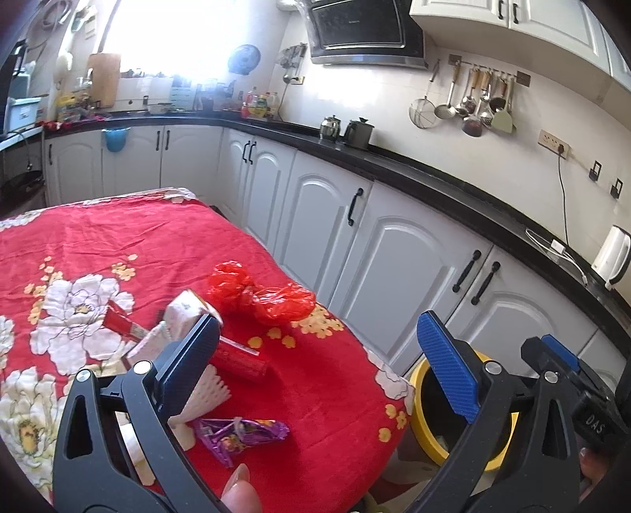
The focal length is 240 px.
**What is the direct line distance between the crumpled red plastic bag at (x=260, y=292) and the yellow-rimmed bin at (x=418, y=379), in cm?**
I get 28.2 cm.

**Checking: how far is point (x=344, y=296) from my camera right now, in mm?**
The depth is 863 mm.

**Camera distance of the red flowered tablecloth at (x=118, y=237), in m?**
That's 0.338 m.

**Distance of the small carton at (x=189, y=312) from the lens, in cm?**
It's 17.2 cm away.

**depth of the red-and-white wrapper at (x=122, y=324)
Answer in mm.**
180 mm, roughly.

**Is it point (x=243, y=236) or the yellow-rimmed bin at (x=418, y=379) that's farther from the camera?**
Point (x=243, y=236) is more distant.

